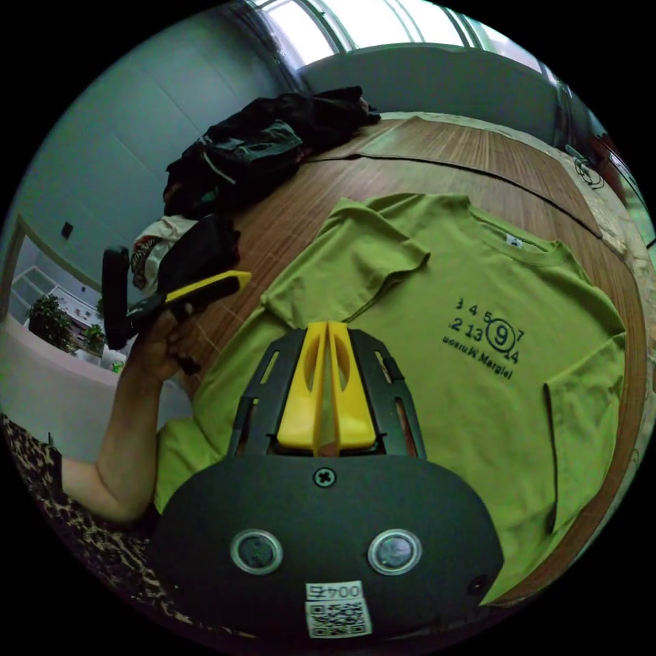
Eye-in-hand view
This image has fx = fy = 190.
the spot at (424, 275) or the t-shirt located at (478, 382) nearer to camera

t-shirt located at (478, 382)

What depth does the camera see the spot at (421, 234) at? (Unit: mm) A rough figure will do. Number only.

247

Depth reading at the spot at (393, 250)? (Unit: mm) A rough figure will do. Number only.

253

